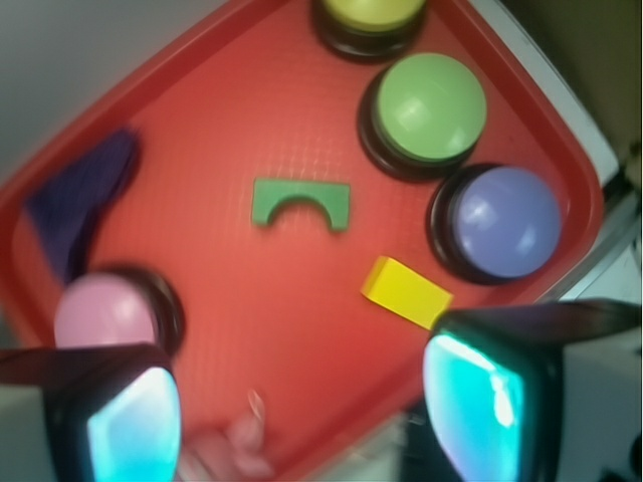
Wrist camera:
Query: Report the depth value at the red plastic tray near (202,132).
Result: 24.3 cm, roughly.
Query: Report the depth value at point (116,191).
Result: 23.4 cm, roughly.
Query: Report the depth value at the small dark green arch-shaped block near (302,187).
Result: 20.8 cm, roughly.
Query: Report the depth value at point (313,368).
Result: 23.8 cm, roughly.
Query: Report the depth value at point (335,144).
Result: 24.1 cm, roughly.
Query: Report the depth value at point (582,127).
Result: 24.3 cm, roughly.
